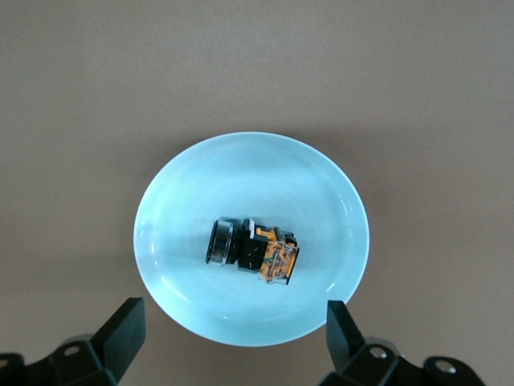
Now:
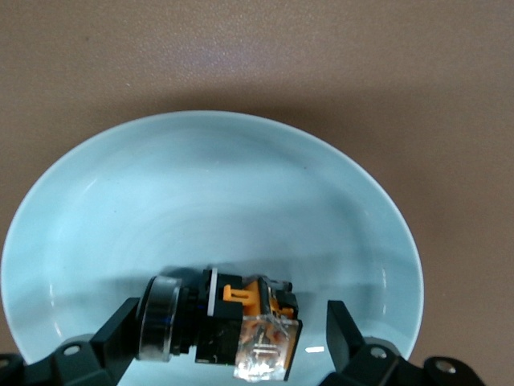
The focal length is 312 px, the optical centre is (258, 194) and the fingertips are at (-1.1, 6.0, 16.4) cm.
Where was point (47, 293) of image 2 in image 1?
[152, 229]
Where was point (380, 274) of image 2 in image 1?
[347, 230]
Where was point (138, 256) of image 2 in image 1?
[207, 212]
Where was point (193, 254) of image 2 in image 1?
[238, 211]
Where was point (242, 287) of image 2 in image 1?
[266, 231]
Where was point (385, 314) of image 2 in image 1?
[349, 250]
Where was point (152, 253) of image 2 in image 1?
[215, 210]
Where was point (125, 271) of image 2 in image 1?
[198, 219]
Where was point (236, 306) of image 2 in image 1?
[264, 238]
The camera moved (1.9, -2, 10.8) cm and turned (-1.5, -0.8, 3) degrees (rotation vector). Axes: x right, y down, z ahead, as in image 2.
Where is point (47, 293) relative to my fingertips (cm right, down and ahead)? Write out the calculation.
Same point in image 1: (152, 229)
Lens distortion: small
With the camera's turn undone = (152, 229) rotated by (1.5, 0.8, -3) degrees = (159, 226)
Parallax in x = 159 − 47 = 112 px
Pixels from centre = 159 − 258 = -99 px
Depth = (focal length × move right − pixels from centre × move ahead) / parallax = (312 × 1.9 − (-99) × 10.8) / 112 = (592.8 − (-1069.2)) / 112 = 1662 / 112 = 14.8 cm
Right of the camera ≈ -10.2 cm
Down from the camera ≈ 4.8 cm
Offset = (right, down, depth) − fingertips = (-10.2, 4.8, 14.8) − (-1.1, 6.0, 16.4) = (-9.1, -1.2, -1.6) cm
Is that point where the fingertips would close? no
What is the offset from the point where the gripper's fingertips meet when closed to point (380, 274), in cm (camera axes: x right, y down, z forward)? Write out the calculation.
Same point in image 1: (347, 230)
Lens distortion: small
With the camera's turn undone = (347, 230) rotated by (1.5, 0.8, -3) degrees = (353, 217)
Parallax in y = 217 − 274 = -57 px
Pixels from centre = 217 − 194 = 23 px
Depth = (focal length × move down − pixels from centre × move ahead) / parallax = (312 × (-2) − 23 × 10.8) / (-57) = (-624 − 248.4) / (-57) = -872.4 / (-57) = 15.3 cm
Right of the camera = (x − centre x) × depth / focal length = (380 − 258) × 15.3 / 312 = 6.0 cm
Down from the camera = (y − centre y) × depth / focal length = (274 − 194) × 15.3 / 312 = 3.9 cm
Offset = (right, down, depth) − fingertips = (6.0, 3.9, 15.3) − (-1.1, 6.0, 16.4) = (7.1, -2.1, -1.1) cm
Is that point where the fingertips would close? no
